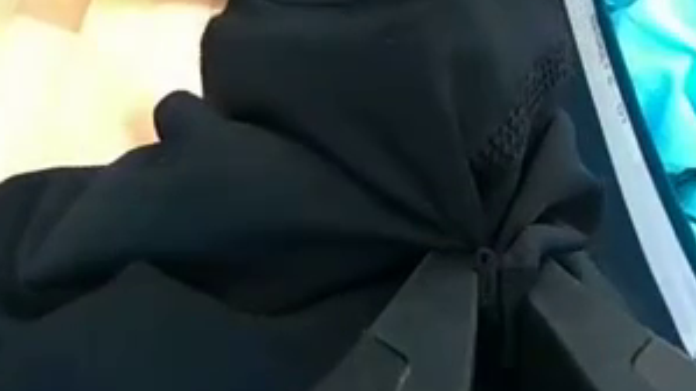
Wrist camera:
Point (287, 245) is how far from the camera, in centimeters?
11.5
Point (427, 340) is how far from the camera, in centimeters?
7.2
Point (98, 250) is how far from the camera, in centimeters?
12.4
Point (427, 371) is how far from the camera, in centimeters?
6.7
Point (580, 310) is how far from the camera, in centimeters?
7.8
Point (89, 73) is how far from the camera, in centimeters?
59.0
